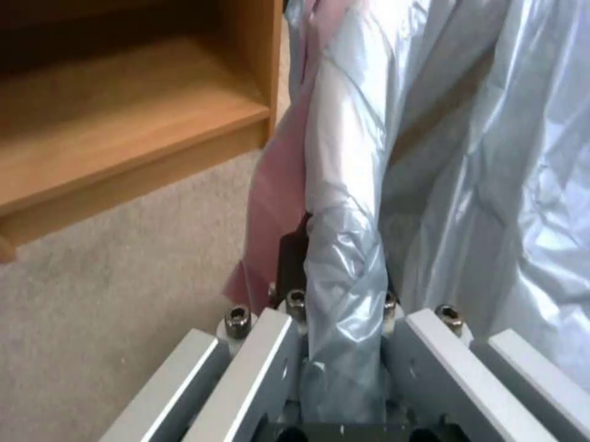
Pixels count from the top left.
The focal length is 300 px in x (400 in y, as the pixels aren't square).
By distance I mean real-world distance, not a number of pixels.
Q1. Work out how far the point at [61, 423] is from the point at [117, 102]. Round it.
A1. 32 centimetres

Q2. I need to know which is nearer the camera, the point at [238, 388] or the point at [61, 423].
A2. the point at [238, 388]

Q3. distance from camera to the point at [124, 325]? Round it.
A3. 37 centimetres

Q4. Okay, how far behind the point at [149, 347] does the point at [16, 78] sit? Round it.
A4. 8 centimetres

Q5. How far from the camera would you say the point at [224, 230] is? Round it.
A5. 45 centimetres

Q6. What's the straight distance from the point at [238, 388] over to the point at [224, 230]? Round it.
A6. 39 centimetres

